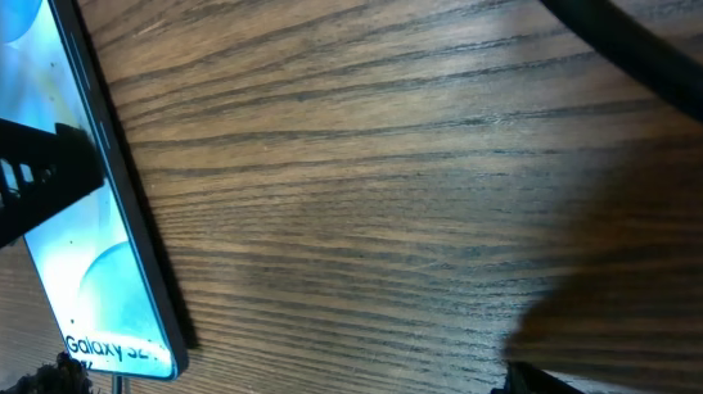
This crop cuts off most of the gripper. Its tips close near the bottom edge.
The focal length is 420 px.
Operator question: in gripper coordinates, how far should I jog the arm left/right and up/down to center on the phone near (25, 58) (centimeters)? 10.0 left, then 6.6 up
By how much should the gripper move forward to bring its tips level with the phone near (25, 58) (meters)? 0.088
